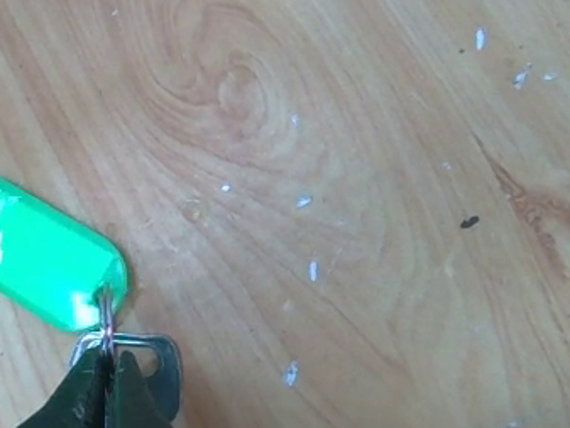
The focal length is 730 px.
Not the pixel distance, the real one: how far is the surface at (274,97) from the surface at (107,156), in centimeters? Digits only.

3.8

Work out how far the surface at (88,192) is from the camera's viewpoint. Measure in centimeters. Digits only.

15.7

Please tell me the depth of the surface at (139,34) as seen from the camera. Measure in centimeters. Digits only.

16.1

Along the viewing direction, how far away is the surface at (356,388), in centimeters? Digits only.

14.5

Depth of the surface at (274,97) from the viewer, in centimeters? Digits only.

15.6

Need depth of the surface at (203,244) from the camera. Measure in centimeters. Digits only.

15.3

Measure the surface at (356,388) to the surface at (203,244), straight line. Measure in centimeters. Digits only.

4.2

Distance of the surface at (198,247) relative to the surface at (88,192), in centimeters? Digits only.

2.8

